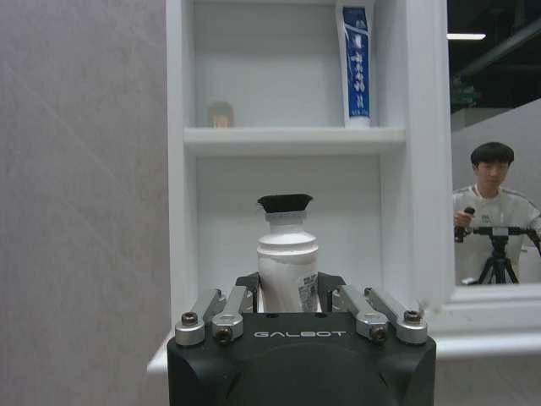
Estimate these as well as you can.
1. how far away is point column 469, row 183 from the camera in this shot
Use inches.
16 inches
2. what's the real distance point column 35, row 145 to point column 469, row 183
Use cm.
56 centimeters
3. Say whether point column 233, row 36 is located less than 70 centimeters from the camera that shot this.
yep
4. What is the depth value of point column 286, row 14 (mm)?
437 millimeters
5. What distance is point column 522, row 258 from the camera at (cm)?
41 centimeters
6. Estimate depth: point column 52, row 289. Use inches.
17 inches
